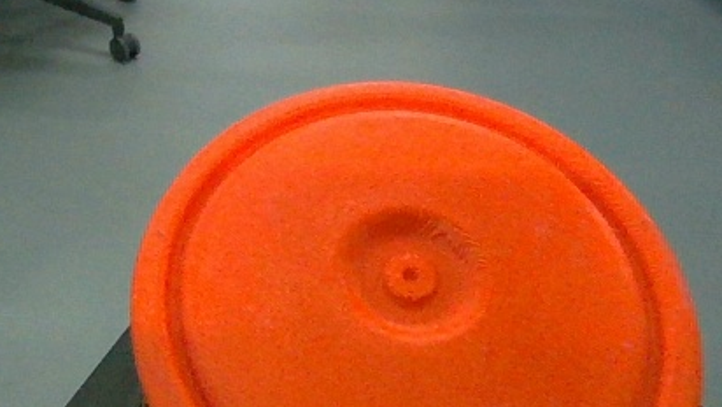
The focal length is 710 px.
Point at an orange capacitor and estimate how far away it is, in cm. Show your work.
Position in the image: (416, 314)
Edges: (132, 316), (694, 316)
Size in pixels = 694 - 132 = 562 px
True size ≈ 5.2 cm
Depth = focal length · true size / size in pixels = 710 · 5.2 / 562 = 6.6 cm
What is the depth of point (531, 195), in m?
0.066
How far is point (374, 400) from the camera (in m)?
0.061
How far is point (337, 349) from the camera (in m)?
0.062
